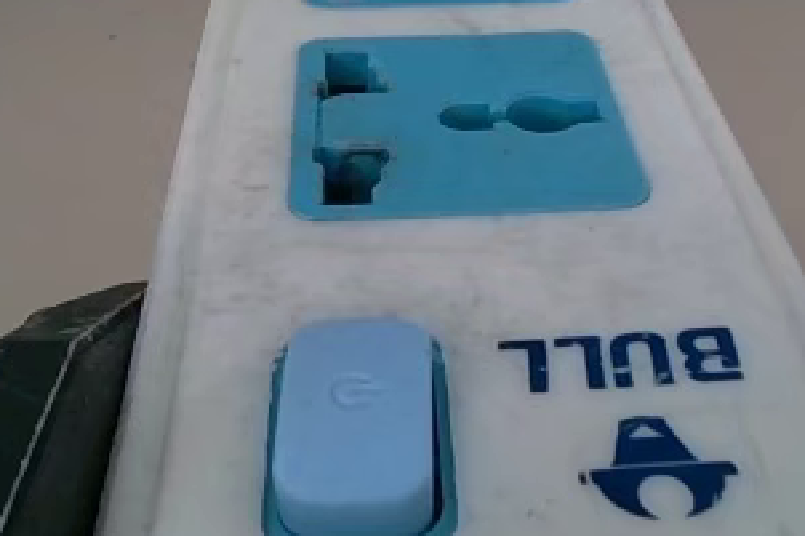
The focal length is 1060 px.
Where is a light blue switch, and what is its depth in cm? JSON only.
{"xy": [353, 468], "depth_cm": 6.5}
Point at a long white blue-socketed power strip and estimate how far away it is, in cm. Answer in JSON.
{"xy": [507, 473], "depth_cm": 6.8}
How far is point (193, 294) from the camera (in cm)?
8.2
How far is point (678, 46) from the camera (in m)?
0.11
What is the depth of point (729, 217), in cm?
8.7
